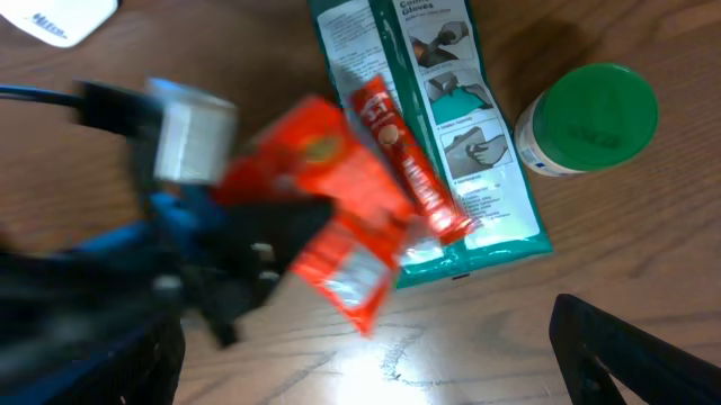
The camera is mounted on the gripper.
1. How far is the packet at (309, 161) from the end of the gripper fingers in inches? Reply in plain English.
About 6.5 inches straight-line.
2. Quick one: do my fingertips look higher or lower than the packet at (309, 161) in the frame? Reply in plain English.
In the frame, the fingertips appear lower than the packet at (309, 161).
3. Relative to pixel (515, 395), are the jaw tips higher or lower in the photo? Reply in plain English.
The jaw tips are higher in the photo.
